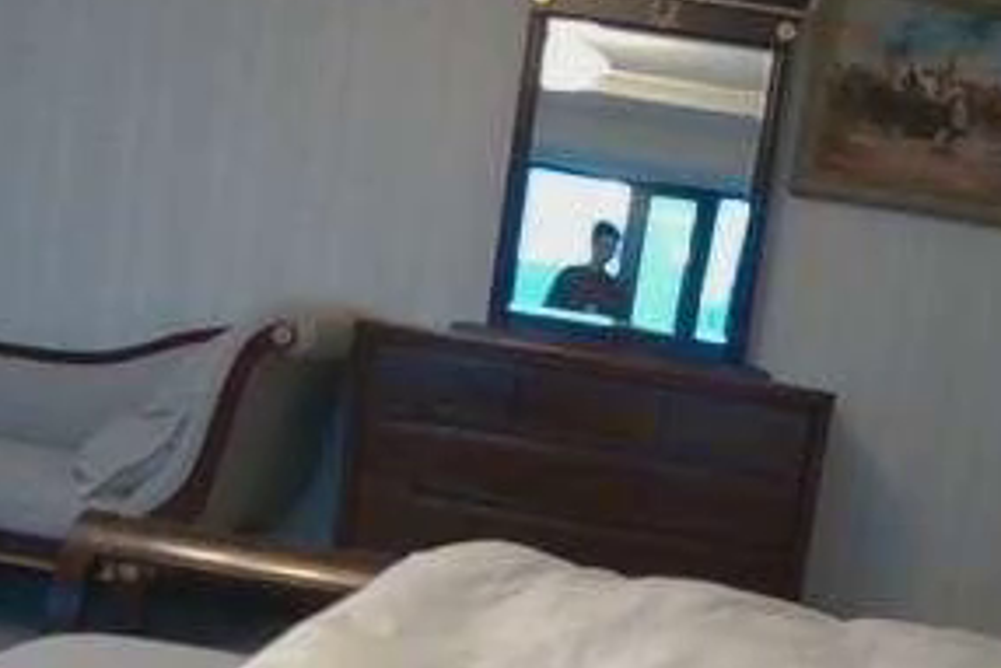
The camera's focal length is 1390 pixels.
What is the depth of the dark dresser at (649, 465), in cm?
336.6
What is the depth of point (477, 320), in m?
3.78
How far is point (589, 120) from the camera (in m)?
3.68
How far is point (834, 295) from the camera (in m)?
3.75
